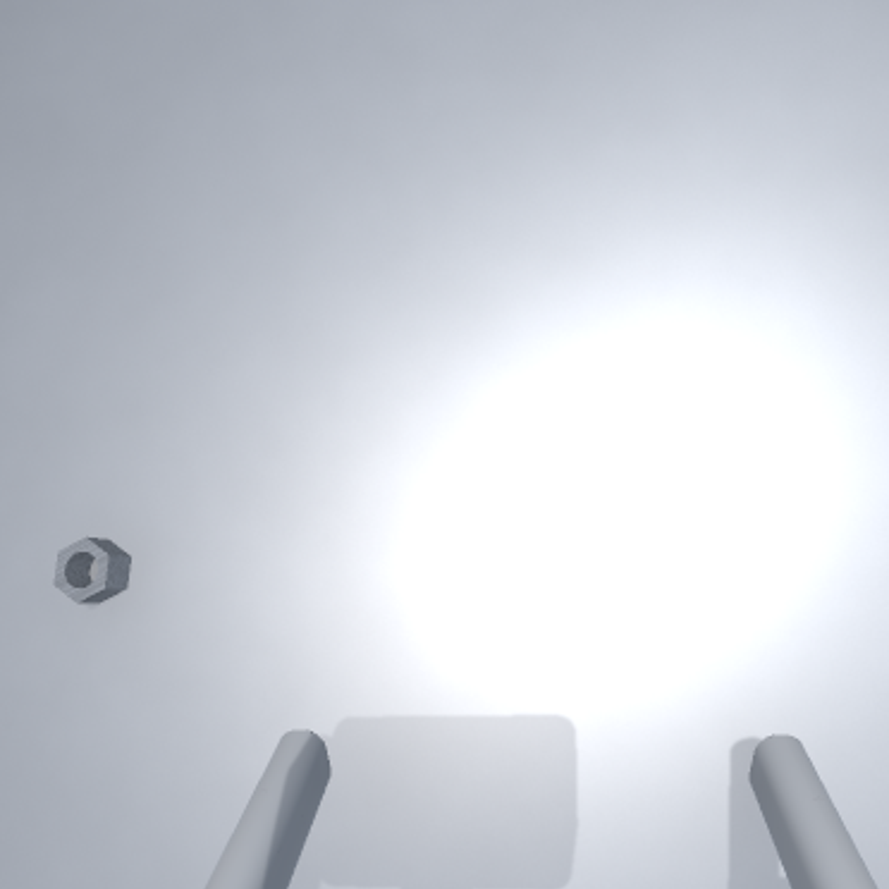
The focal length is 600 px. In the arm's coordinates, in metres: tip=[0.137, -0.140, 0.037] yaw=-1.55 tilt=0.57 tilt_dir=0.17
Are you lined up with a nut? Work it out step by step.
Nut: pixel (80, 569)
Spot straight below the gripper: (543, 737)
Error right in the picture ≈ -0.133 m
Error up in the picture ≈ 0.044 m
Picture right, in the arm's axes = (cos(yaw), sin(yaw)) = (cos(-1.55), sin(-1.55)) = (0.021, -1.000)
Picture up, in the arm's axes = (-sin(yaw), cos(yaw)) = (1.000, 0.021)
Move = error right × picture right + error up × picture up = -0.133 × (0.021, -1.000) + 0.044 × (1.000, 0.021) = (0.041, 0.134) m
Goal = tip + move = (0.137, -0.140) + (0.041, 0.134) = (0.178, -0.006) m
Distance to move = √(0.041² + 0.134²) = 0.140 m
Lined up (within 0.02 m)? 0.140 ≥ 0.02, so no
